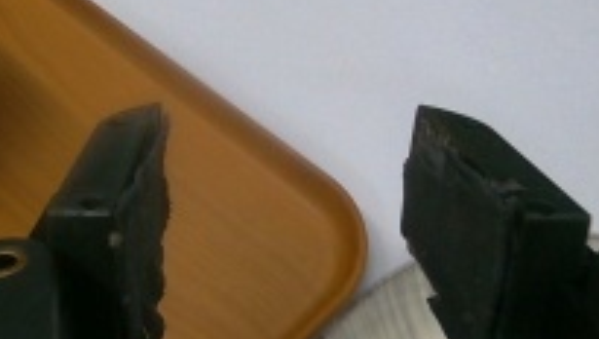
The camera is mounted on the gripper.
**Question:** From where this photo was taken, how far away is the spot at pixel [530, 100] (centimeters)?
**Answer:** The camera is 28.0 cm from the spot at pixel [530, 100].

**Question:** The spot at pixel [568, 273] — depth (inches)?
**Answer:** I'd say 3.0 in.

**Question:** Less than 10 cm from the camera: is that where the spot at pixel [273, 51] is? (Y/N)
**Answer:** N

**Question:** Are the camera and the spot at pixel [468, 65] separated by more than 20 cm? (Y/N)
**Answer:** Y

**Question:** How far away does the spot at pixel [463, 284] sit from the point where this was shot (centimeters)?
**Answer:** Somewhere near 8.7 cm.

